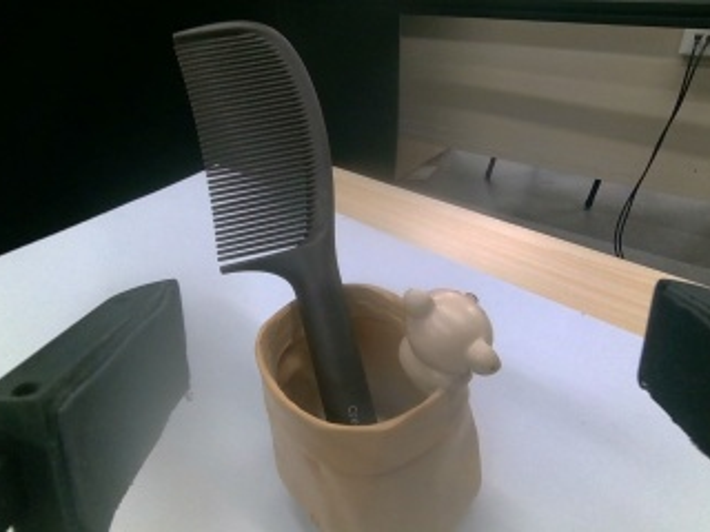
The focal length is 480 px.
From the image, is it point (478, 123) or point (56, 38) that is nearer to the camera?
point (56, 38)

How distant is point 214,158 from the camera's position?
19.3 cm

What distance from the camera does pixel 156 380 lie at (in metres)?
0.078

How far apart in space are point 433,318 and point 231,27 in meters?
0.146

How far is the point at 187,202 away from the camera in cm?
45.9

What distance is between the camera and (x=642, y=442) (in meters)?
0.210

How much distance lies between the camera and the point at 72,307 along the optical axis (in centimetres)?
33.8

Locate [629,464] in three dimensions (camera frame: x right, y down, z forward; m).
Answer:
(0.117, 0.085, 0.202)

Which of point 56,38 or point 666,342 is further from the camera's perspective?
point 56,38

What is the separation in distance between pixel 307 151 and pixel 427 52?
4.900 feet

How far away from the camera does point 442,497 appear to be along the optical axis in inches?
6.57

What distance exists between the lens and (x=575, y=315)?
0.280 m

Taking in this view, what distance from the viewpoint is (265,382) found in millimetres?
162

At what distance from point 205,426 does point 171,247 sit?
192mm

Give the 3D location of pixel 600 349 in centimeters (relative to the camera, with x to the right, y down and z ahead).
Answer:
(13.3, 4.5, 25.7)

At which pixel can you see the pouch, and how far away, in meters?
(378,466), 0.146 meters

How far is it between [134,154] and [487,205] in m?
1.362

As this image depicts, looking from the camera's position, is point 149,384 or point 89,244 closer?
point 149,384
